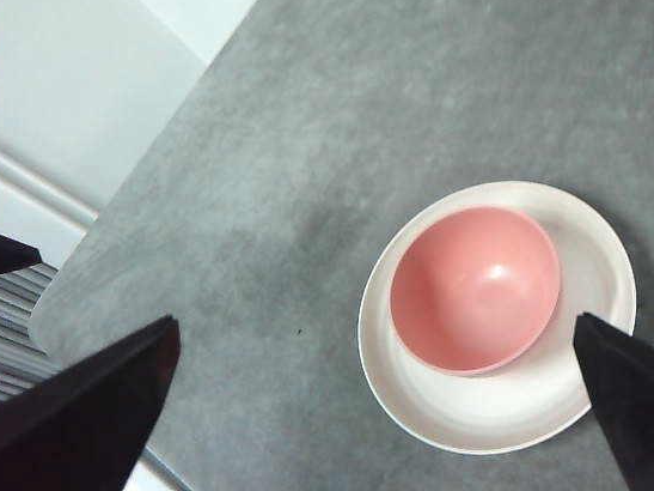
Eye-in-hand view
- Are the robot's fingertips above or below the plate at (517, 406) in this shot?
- above
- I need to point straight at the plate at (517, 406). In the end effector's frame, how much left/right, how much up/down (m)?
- 0.090 metres to the right, 0.178 metres down
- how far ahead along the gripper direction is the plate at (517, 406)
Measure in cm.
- 17.4 centimetres
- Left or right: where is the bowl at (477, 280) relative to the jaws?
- right
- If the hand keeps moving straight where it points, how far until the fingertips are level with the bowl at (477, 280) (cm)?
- 25.9 centimetres
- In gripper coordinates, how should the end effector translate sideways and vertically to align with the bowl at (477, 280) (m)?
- 0.077 metres to the right, 0.134 metres down
